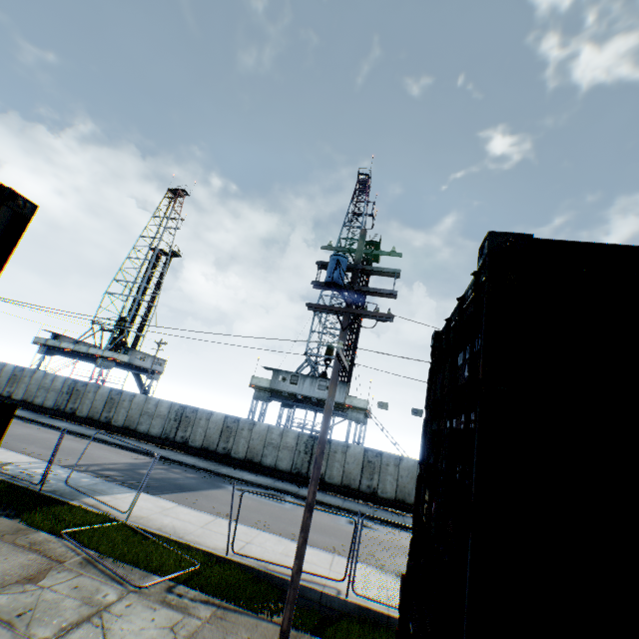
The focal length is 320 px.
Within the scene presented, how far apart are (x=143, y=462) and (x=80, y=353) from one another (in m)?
27.6

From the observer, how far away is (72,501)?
1128 cm

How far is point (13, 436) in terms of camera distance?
19000mm

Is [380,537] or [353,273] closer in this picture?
[353,273]

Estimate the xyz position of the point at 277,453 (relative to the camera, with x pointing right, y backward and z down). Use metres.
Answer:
(-3.12, -23.52, 9.88)

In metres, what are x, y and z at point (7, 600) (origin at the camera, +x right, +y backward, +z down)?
(-6.02, -6.16, 5.42)

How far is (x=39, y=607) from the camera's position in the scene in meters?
6.16

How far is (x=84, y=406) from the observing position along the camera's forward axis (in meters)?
27.5

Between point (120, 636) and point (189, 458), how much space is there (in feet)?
60.3

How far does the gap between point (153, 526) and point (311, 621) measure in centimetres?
615

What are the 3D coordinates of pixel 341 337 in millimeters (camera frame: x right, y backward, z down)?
(579, -8234, 476)

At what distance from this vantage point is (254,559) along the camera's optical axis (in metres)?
10.0

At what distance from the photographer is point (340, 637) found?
7.23 metres

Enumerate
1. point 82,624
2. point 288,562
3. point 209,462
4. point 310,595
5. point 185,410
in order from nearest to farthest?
1. point 82,624
2. point 310,595
3. point 288,562
4. point 209,462
5. point 185,410

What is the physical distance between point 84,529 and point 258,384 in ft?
65.0

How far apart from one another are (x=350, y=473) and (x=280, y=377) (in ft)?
33.5

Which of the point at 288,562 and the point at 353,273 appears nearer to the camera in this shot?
the point at 353,273

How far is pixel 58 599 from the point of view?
6480 millimetres

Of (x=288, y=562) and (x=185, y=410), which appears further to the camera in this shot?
(x=185, y=410)

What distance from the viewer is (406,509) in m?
20.9

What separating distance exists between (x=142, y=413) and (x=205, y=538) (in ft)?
62.4

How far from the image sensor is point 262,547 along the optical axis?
1100 centimetres

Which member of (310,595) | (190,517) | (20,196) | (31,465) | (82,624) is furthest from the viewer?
(31,465)
